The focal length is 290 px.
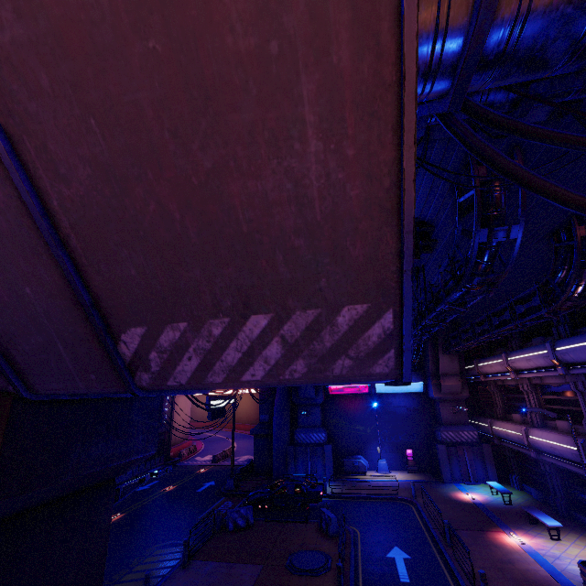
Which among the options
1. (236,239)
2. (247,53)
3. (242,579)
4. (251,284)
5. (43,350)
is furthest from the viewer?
(242,579)

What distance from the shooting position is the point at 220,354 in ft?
9.44

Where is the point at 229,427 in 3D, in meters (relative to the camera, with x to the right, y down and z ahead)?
(-14.50, 30.56, 66.75)

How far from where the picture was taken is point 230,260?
241cm

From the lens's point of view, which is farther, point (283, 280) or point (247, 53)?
point (283, 280)

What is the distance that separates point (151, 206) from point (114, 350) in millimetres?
1586

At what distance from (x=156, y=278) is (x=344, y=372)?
1.92 meters

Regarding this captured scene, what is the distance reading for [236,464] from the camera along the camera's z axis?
32.8 metres

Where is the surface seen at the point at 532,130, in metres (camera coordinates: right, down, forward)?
(3.11, -2.11, 3.80)

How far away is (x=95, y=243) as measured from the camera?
247cm

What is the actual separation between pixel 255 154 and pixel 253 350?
5.58 ft

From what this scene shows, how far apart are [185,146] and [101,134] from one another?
62 centimetres

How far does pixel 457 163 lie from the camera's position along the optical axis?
24.5 feet

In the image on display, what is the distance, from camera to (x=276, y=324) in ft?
8.67

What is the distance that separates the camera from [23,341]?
3.10 metres

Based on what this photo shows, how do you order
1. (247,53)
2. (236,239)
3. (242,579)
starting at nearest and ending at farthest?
(247,53)
(236,239)
(242,579)

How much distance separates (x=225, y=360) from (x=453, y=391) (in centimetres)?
2836

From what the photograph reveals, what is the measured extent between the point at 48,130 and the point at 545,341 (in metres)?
22.9

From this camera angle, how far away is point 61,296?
109 inches

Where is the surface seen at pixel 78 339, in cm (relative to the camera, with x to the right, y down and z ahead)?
(-219, 47, 299)

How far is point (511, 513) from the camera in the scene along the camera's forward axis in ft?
57.6

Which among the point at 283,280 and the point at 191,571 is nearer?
the point at 283,280

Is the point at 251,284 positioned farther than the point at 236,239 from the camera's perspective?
Yes
